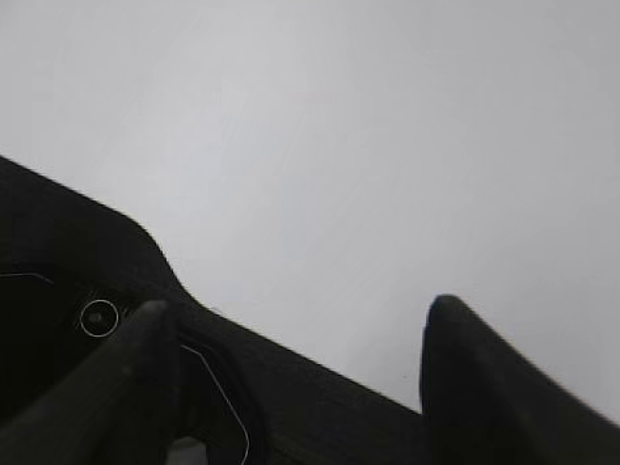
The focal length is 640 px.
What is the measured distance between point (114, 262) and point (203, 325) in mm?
170

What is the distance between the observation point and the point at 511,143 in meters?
0.33

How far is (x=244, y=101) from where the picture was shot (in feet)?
1.09

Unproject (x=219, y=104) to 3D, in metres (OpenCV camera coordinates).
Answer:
(-0.047, -0.067, 0.332)

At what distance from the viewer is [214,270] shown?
32.1cm

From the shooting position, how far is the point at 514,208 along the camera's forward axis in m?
0.33

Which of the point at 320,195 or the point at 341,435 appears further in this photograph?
the point at 341,435

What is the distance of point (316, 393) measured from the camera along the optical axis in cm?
98.5

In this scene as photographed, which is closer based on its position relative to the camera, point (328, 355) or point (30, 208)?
point (328, 355)

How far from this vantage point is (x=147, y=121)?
0.33 m

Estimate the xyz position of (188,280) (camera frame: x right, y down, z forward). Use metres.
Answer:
(-0.061, 0.024, 0.320)

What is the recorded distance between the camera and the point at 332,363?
315mm

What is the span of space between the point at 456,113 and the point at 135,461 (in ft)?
0.90

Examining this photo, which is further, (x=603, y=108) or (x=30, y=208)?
(x=30, y=208)

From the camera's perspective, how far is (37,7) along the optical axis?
1.111ft

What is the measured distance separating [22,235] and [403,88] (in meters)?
0.84

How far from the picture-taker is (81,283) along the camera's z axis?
96.0 centimetres

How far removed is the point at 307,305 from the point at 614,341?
0.15 metres

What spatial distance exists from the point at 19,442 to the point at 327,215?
0.26 metres

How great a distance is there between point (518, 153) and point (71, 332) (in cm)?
68.0

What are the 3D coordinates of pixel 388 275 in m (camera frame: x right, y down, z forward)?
(0.039, 0.021, 0.321)
